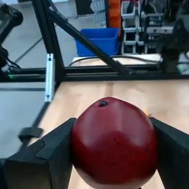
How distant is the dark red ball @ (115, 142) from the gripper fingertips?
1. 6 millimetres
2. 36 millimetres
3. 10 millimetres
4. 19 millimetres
2
